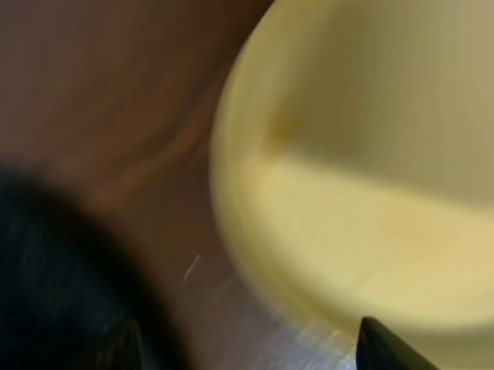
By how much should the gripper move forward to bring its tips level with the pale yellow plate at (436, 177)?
approx. 3.5 inches
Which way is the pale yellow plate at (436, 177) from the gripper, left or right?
right
